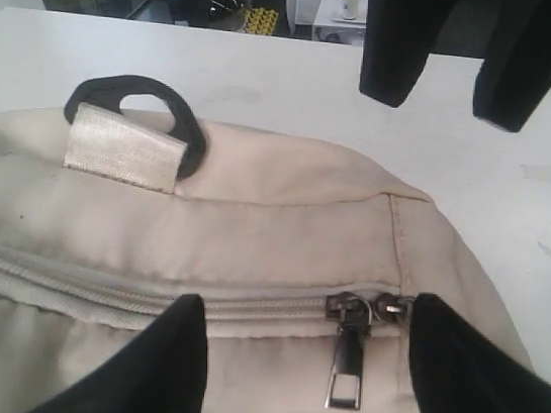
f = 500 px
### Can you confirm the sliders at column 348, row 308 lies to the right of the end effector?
yes

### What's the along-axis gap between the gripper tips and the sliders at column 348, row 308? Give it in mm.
In the pointing direction, the distance still to close between the jaws and the sliders at column 348, row 308 is 30 millimetres.

